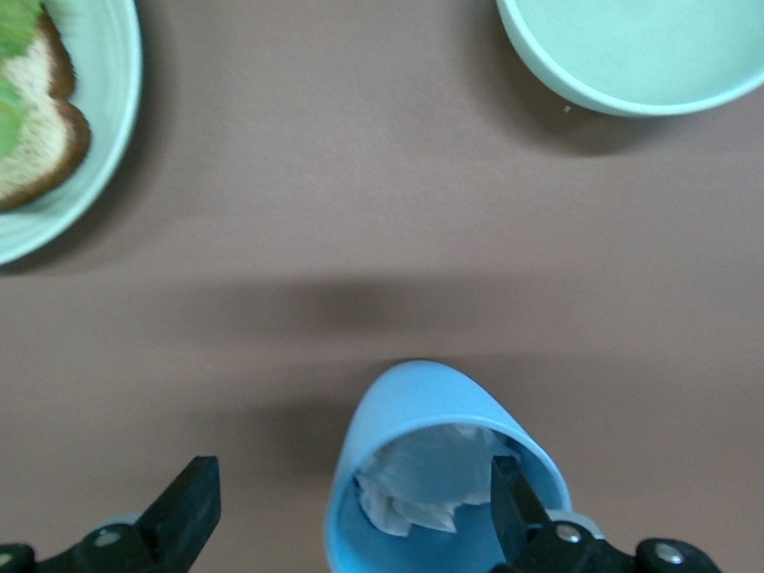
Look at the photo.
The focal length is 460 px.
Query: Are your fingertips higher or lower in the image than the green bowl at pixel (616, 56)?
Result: Lower
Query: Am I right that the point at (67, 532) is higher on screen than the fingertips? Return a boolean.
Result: False
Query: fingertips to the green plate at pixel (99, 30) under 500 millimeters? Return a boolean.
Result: True
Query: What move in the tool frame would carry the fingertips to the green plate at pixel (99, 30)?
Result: Left by 121 millimeters / up by 177 millimeters / forward by 61 millimeters
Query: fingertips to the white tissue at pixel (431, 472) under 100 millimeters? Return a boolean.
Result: True
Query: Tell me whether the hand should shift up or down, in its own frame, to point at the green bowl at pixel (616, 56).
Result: Up
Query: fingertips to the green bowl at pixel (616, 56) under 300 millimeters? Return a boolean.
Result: True
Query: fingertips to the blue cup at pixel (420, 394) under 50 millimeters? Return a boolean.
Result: True
